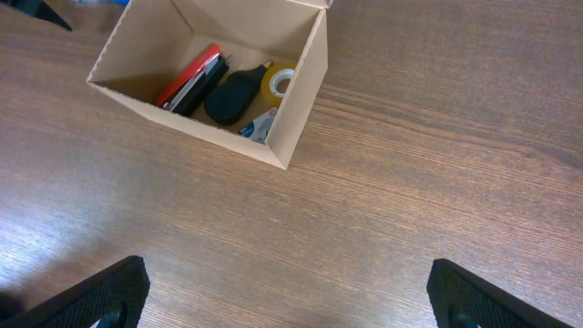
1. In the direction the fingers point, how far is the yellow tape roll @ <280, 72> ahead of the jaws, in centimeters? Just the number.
28.1
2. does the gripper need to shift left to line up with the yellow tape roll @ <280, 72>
yes
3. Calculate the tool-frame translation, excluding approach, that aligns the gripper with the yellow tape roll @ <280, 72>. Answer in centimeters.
1.2 left, 2.5 up
